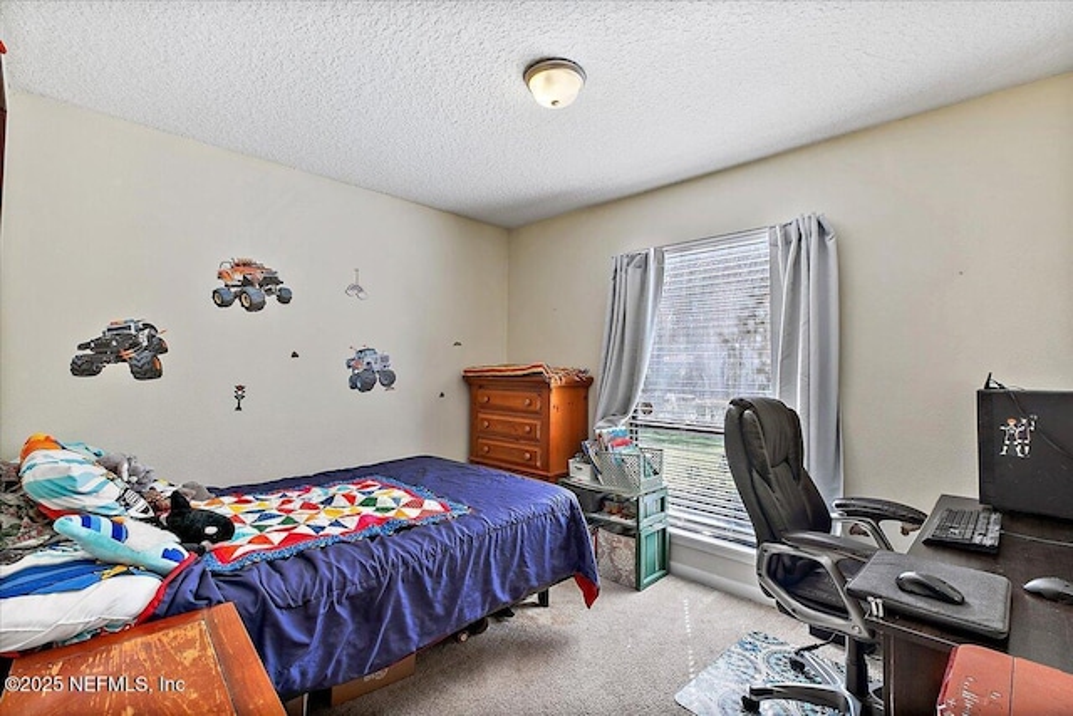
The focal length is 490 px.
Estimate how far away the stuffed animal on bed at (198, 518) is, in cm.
170.0
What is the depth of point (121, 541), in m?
1.34
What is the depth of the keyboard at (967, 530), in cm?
152.1
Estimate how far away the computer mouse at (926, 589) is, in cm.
102.6
